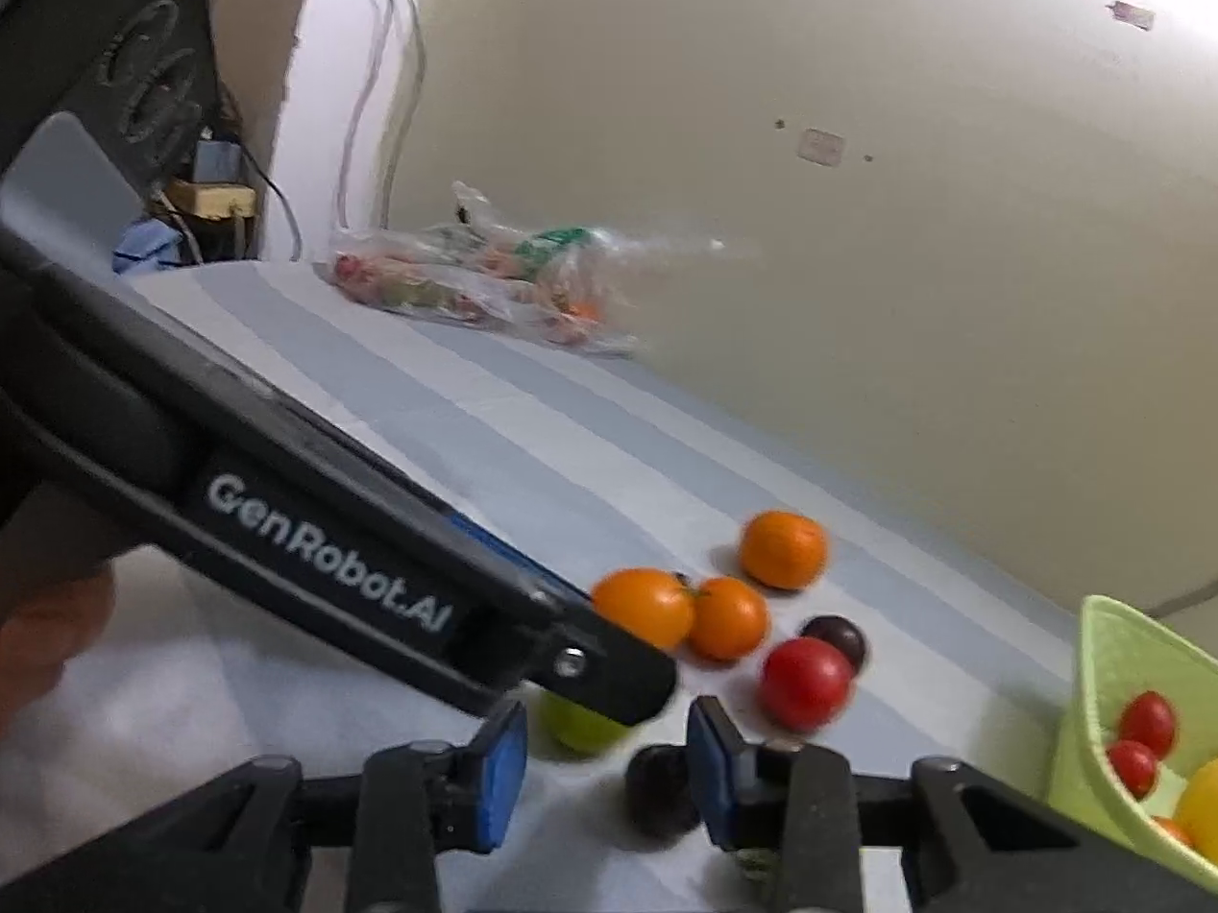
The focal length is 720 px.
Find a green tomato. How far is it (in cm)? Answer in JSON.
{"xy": [578, 730], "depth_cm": 18.8}
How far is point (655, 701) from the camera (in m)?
0.149
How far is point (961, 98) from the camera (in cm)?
36.3
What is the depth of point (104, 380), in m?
0.063
